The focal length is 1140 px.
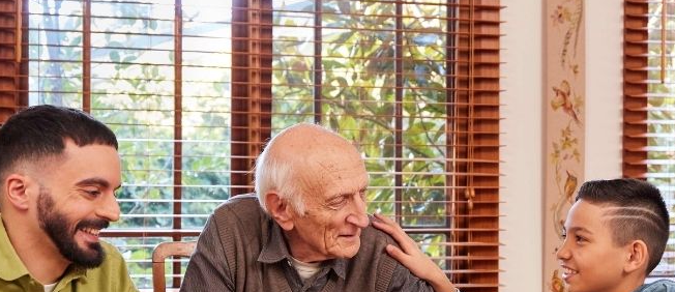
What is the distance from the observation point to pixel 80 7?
4.32 metres

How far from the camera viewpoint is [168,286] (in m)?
4.40

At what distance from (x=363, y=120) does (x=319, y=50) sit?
33 cm

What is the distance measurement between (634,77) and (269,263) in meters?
2.32

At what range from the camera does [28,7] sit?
4.25 m

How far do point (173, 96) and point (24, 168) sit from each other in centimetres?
192

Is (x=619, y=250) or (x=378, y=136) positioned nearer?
(x=619, y=250)

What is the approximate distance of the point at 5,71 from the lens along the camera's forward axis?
4.16 meters

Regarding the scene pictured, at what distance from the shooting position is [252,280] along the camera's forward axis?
114 inches

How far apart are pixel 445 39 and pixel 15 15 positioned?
1632mm

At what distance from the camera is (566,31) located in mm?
4562

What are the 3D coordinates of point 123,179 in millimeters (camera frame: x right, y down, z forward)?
(-799, 128, 4374)

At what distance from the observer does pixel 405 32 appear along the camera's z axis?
4557 millimetres

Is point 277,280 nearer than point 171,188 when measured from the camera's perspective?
Yes

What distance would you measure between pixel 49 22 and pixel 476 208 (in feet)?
5.80

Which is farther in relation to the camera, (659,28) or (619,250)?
(659,28)

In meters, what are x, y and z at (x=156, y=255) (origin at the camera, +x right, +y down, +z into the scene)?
(-0.50, 0.31, 3.23)

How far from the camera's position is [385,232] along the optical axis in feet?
10.1

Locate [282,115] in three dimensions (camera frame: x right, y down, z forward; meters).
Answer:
(-0.21, -0.12, 4.50)

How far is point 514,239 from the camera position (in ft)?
15.1

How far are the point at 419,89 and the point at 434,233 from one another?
0.59 meters
